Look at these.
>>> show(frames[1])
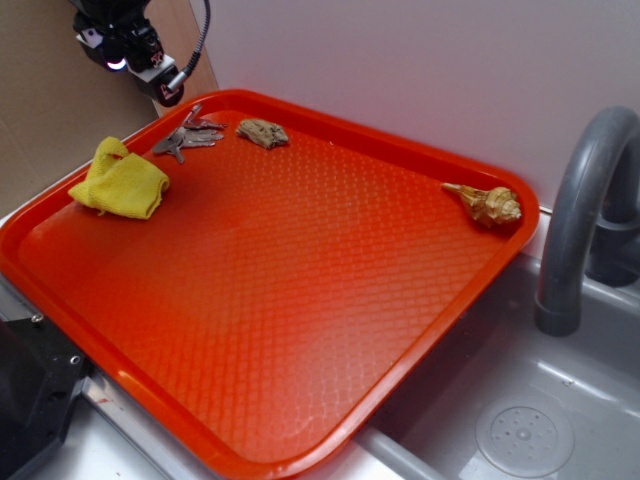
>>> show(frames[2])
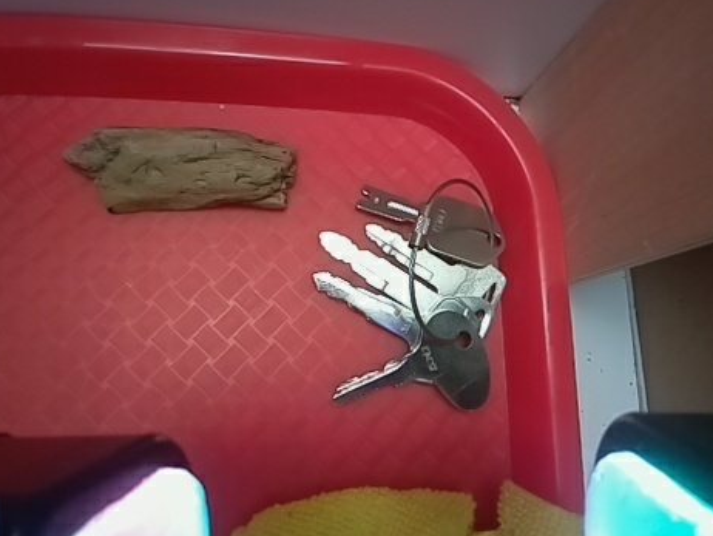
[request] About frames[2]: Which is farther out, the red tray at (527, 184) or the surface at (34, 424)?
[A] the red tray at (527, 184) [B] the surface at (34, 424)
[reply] A
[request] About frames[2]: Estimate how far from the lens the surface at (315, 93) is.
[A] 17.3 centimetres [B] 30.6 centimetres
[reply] A
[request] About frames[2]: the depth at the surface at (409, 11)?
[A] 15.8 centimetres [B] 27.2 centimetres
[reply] A
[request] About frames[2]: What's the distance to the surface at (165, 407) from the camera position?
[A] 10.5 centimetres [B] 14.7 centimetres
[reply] B
